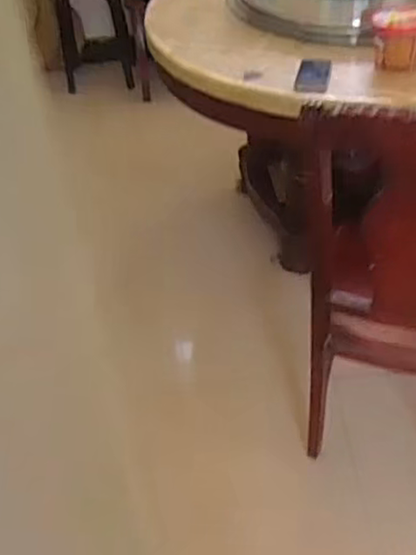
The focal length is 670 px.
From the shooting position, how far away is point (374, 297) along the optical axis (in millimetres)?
1300

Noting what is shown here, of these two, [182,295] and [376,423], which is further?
[182,295]

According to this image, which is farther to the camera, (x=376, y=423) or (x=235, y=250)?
(x=235, y=250)

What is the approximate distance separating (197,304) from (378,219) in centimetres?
86.3

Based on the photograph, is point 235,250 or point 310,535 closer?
point 310,535

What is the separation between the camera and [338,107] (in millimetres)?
1027

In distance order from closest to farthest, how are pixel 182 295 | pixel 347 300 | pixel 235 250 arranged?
pixel 347 300, pixel 182 295, pixel 235 250

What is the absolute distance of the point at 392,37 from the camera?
157.3cm

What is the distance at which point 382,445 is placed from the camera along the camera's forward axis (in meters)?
1.703

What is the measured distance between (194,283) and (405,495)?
0.867 meters

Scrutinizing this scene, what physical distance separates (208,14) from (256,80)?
0.414 m

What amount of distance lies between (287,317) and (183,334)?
379 millimetres

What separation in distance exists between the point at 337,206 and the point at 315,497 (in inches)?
31.94

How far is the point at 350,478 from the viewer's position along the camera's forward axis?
167.6 centimetres

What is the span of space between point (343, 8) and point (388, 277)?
888mm

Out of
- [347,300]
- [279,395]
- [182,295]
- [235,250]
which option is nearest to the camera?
[347,300]

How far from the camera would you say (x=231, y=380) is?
180.0 centimetres

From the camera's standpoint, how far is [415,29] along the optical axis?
1.555m

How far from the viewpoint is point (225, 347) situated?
1891mm

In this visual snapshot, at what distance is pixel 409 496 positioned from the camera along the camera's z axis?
1665mm

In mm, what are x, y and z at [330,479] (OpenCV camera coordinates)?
(318, 522, 1670)

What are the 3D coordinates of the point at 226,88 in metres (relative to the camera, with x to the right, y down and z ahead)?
(0.048, -0.460, 1.701)

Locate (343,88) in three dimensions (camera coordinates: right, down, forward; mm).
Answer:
(367, -506, 1848)
